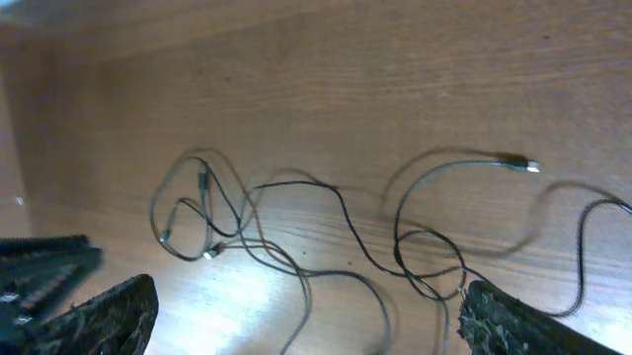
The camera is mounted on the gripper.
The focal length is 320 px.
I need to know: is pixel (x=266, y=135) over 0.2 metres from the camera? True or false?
True
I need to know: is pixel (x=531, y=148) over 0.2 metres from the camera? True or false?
True
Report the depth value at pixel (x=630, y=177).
0.253 metres
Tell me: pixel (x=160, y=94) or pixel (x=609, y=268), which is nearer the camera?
Pixel (x=609, y=268)
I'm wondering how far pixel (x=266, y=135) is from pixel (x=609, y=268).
0.367 metres
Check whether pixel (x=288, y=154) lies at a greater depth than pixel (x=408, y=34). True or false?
True
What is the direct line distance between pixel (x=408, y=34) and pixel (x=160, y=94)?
0.376 metres
